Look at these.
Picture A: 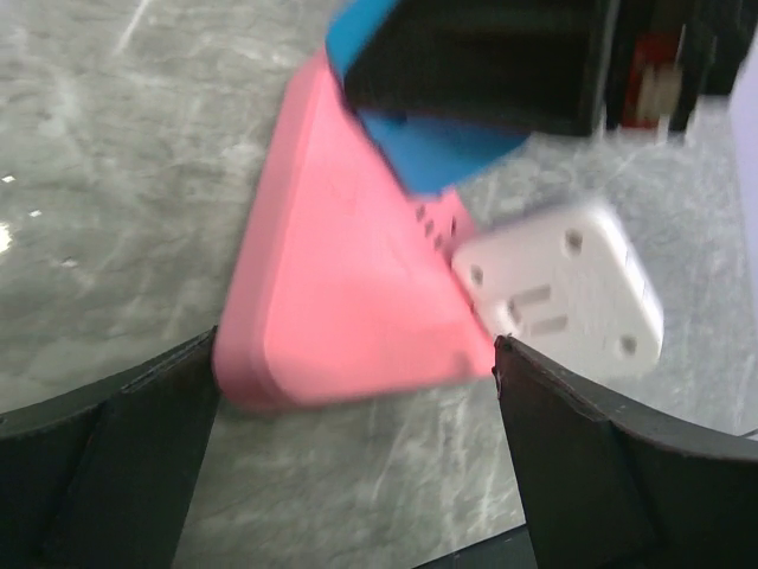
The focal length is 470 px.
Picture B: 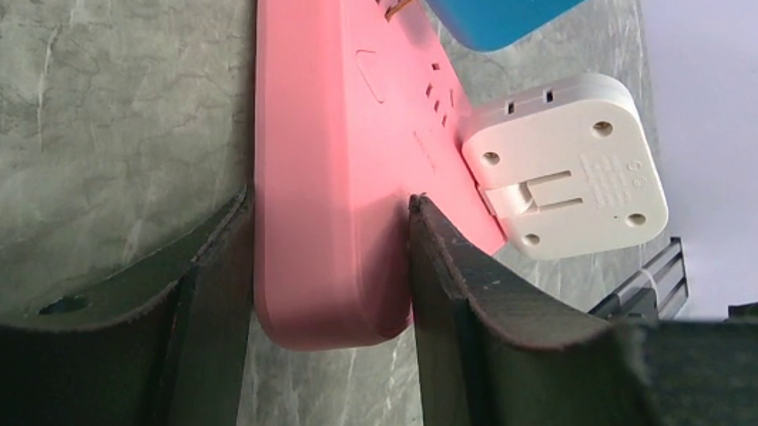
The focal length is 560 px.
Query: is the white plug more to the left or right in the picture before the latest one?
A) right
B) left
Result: A) right
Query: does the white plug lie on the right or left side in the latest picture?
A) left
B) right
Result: B) right
